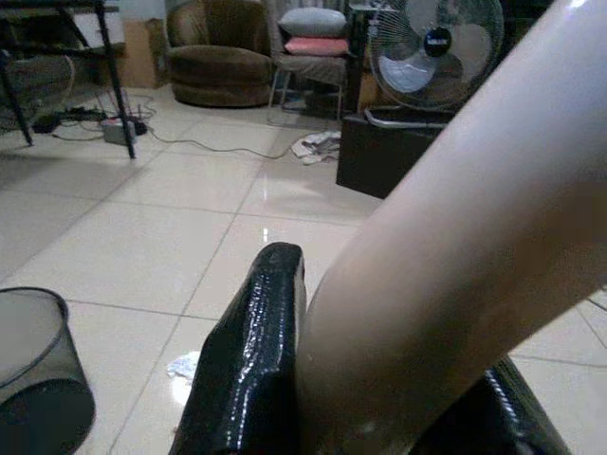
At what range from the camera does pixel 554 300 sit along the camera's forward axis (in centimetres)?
6.5

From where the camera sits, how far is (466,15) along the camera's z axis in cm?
117.1

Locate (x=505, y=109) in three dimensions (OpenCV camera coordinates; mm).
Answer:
(34, -19, 64)

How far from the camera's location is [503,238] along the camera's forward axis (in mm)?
61

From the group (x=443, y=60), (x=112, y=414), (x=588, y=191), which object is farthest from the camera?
(x=443, y=60)

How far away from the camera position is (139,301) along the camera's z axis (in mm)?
945

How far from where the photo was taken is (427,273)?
6.9cm

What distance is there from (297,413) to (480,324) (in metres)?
0.036

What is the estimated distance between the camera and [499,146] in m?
0.062

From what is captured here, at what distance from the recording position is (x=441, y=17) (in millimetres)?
1180

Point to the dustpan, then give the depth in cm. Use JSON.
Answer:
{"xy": [456, 237], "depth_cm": 6.6}

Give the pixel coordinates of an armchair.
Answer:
(213, 52)

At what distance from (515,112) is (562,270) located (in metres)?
0.026

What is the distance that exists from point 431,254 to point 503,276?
12 millimetres

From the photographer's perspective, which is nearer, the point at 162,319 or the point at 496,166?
the point at 496,166

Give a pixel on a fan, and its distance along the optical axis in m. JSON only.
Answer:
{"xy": [436, 47], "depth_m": 1.197}

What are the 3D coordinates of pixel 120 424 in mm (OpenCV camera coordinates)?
(-335, 367, 706)

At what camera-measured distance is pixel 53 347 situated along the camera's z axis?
58.4cm

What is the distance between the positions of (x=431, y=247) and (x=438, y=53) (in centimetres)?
132.1

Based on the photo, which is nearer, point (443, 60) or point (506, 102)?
point (506, 102)
